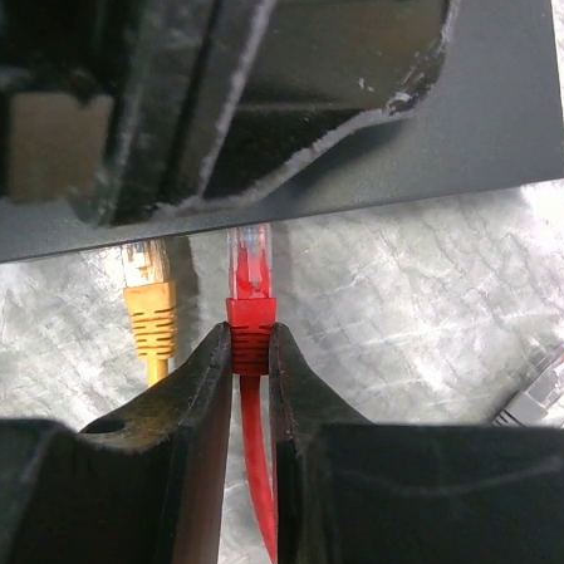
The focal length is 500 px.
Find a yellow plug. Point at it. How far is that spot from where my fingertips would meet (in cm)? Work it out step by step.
Where the fingertips would meet: at (250, 336), depth ~ 14.9 cm
Yellow plug: at (148, 290), depth ~ 13.8 cm
Ahead = object depth - fingertip depth = 13.8 - 14.9 = -1.1 cm
Right of the fingertips ~ -2.8 cm
Down from the fingertips ~ -1.4 cm
Distance = sqrt(ahead**2 + right**2 + down**2) = sqrt((-1.1)**2 + (-2.8)**2 + (-1.4)**2) = 3.3 cm
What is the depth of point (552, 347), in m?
0.156
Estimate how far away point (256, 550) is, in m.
0.163
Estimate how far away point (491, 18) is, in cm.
12.3
